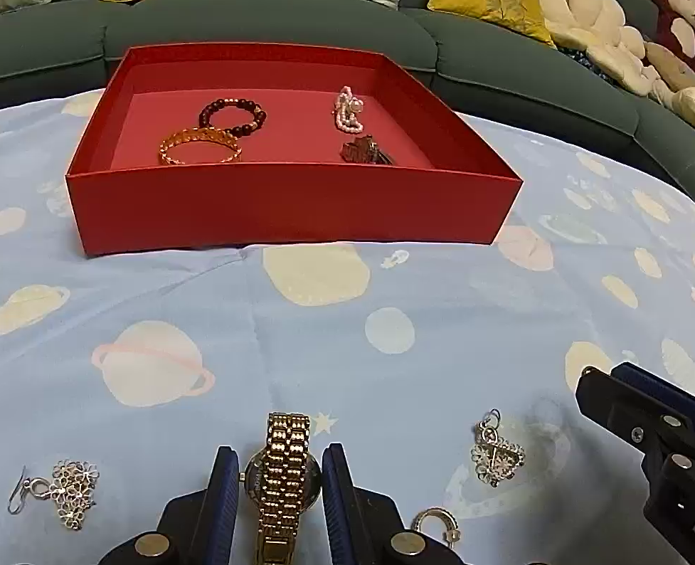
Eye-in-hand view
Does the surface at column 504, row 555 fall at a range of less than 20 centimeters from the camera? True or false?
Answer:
True.
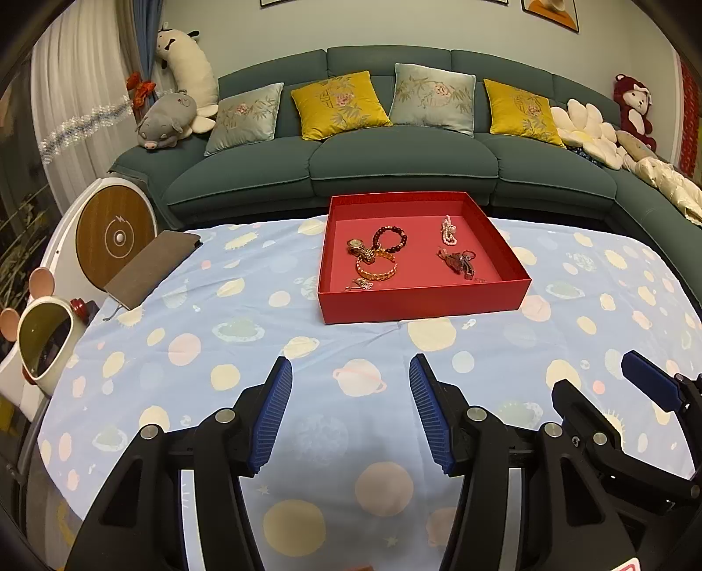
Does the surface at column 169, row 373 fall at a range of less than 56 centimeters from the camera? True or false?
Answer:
True.
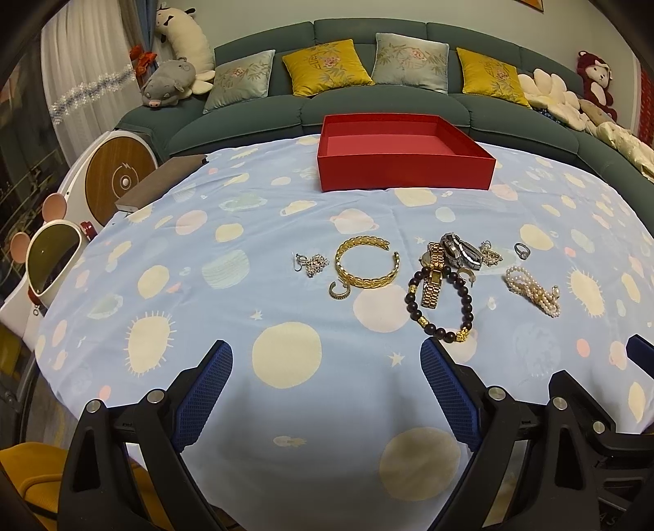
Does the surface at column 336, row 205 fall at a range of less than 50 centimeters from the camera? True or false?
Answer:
True.
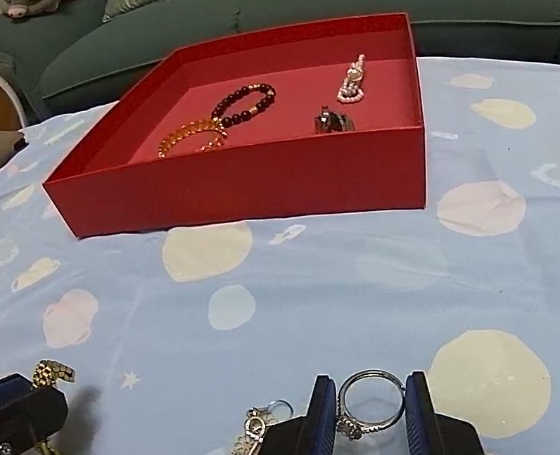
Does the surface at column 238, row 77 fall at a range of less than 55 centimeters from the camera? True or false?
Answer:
True.
